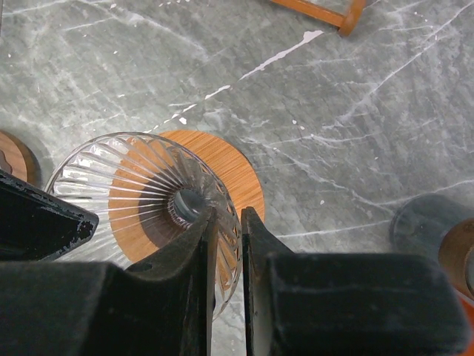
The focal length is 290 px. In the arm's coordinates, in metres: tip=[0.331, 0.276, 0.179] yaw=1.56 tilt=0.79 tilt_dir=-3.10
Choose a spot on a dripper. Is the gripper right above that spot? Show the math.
Dripper: at (141, 179)
Where the gripper would land: (240, 198)
Offset right in the picture ≈ -0.060 m
Offset up in the picture ≈ 0.012 m
Picture right, in the arm's axes = (cos(yaw), sin(yaw)) = (cos(1.56), sin(1.56)) = (0.011, 1.000)
Picture up, in the arm's axes = (-sin(yaw), cos(yaw)) = (-1.000, 0.011)
Move = offset right · picture right + offset up · picture up = -0.060 · (0.011, 1.000) + 0.012 · (-1.000, 0.011) = (-0.013, -0.060) m
New position = tip + move = (0.331, 0.276) + (-0.013, -0.060) = (0.318, 0.216) m
Length of the move = √((-0.013)² + (-0.060)²) = 0.061 m
Lined up (within 0.02 m)? 0.061 ≥ 0.02, so no
